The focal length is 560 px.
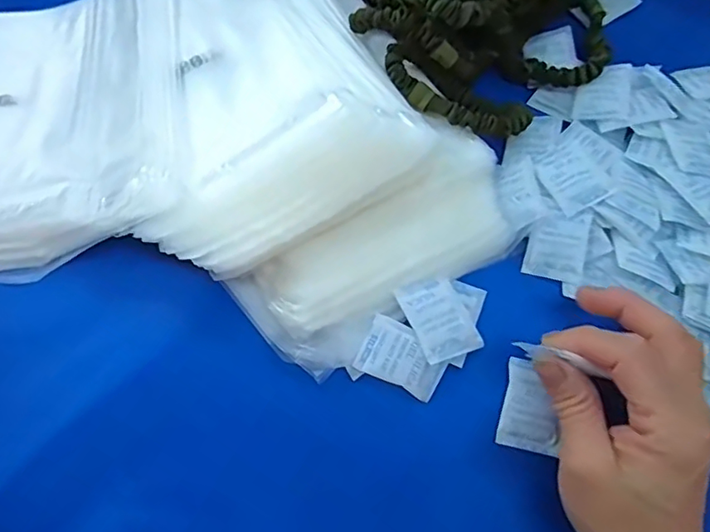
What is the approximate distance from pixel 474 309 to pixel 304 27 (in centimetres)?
20.7

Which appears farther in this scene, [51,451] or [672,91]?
[672,91]

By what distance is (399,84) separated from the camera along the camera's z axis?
13.84 inches

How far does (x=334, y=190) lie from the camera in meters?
0.302

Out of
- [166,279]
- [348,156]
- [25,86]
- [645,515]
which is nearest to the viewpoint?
[645,515]

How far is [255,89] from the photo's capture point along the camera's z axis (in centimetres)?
33.5

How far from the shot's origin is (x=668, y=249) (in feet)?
1.022

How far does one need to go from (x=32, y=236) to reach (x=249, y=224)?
0.463 feet

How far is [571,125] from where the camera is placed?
13.82 inches

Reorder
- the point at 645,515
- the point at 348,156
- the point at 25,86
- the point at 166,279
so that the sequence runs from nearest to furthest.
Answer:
1. the point at 645,515
2. the point at 348,156
3. the point at 166,279
4. the point at 25,86

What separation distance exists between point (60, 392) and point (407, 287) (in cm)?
20.7

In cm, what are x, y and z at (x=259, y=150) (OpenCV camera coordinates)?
(-5.4, -6.5, 31.1)

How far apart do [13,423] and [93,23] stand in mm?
266

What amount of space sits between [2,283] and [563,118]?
0.363 m

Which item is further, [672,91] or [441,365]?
[672,91]

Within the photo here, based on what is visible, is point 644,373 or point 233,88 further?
point 233,88

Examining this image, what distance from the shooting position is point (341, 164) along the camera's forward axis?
30.3cm

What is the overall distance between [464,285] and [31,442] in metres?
0.259

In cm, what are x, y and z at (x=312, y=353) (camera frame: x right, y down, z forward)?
(-2.3, 4.8, 30.4)

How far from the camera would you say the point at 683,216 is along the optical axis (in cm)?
31.6

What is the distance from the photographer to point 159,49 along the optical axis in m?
0.358

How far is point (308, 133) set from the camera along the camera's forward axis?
0.306 metres

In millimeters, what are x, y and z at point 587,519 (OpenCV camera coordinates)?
(100, 109, 239)
